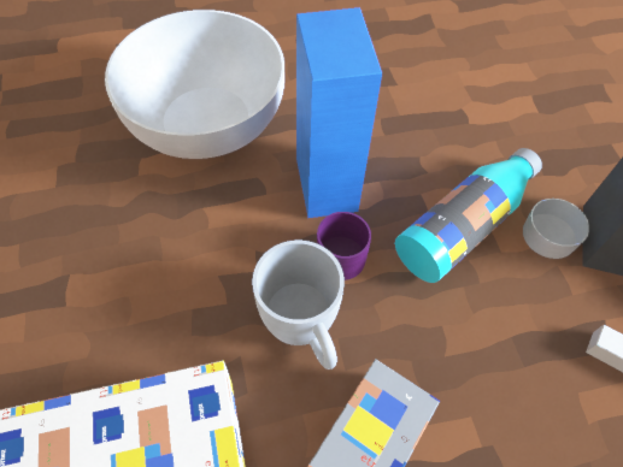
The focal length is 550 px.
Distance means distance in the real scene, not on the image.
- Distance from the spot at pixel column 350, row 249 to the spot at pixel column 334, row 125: 6 inches
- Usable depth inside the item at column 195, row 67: 3 inches
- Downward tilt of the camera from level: 60°
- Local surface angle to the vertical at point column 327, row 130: 0°
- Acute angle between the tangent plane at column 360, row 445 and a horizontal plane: 0°
